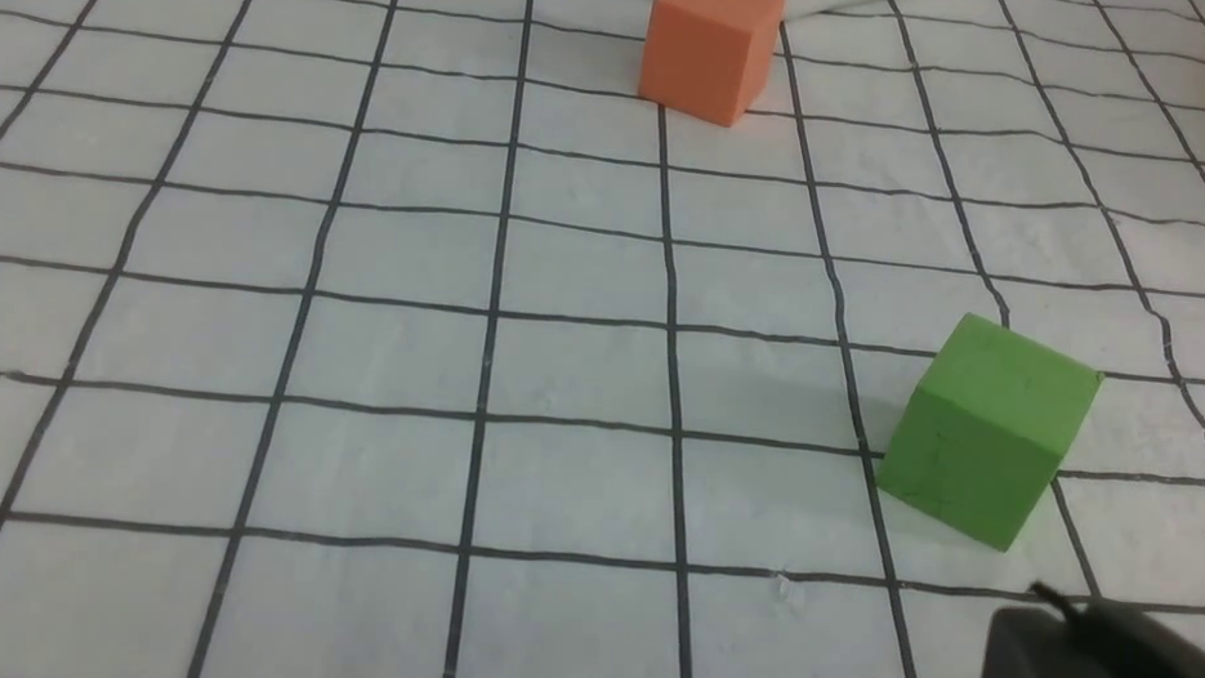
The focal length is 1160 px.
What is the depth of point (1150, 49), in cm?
48.6
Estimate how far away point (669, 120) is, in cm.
39.4
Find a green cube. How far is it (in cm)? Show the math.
Location: (987, 429)
Edge pixels: (940, 521), (1031, 339)
Apparent size = √((1031 − 940)² + (521 − 339)²) = 203 px
Real size ≈ 5.0 cm
Distance from the camera = focal length × real size / apparent size = 1160 × 5.0 / 203 = 28.6 cm
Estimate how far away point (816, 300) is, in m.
0.33
